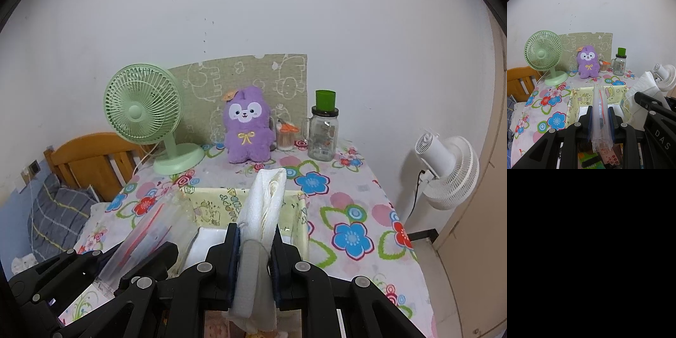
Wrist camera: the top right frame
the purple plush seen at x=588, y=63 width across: 13.2 cm
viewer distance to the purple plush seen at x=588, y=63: 50.2 cm
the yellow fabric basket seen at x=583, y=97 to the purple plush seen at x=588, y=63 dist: 27.1 cm
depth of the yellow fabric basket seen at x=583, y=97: 29.9 cm
